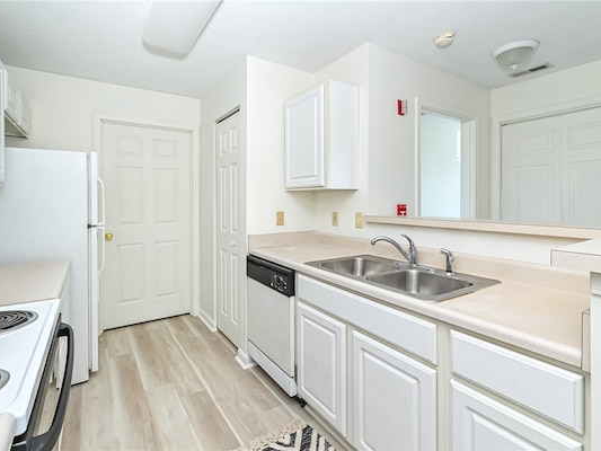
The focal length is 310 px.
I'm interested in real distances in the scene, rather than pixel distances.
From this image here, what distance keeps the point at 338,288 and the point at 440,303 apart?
19.9 inches

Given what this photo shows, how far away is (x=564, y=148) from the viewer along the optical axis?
287 centimetres

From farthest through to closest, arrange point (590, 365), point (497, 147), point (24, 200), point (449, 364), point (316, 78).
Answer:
point (497, 147)
point (316, 78)
point (24, 200)
point (449, 364)
point (590, 365)

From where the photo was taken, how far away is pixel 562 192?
290cm

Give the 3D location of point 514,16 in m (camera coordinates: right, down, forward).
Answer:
(1.28, -1.26, 1.98)

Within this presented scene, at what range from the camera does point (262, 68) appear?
2.39 metres

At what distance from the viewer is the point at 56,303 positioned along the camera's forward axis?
1153mm

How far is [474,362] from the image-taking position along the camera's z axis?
101 cm

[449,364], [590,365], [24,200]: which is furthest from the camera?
[24,200]

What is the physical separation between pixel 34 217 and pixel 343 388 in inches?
83.1

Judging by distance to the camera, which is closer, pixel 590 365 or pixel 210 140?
pixel 590 365

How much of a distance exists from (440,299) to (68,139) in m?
3.08

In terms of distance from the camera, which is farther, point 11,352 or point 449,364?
point 449,364

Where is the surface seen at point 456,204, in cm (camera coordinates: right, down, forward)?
(207, -28, 437)

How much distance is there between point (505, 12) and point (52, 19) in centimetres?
271

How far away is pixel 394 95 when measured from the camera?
2.35m

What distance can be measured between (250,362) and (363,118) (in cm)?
197

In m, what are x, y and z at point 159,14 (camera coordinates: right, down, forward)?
(-0.80, -1.19, 1.71)

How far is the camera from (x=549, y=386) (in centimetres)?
86

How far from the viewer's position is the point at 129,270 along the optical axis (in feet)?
9.84

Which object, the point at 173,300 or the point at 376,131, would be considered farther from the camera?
the point at 173,300

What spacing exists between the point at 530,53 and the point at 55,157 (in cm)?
316

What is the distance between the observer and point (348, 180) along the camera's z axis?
2.21 metres
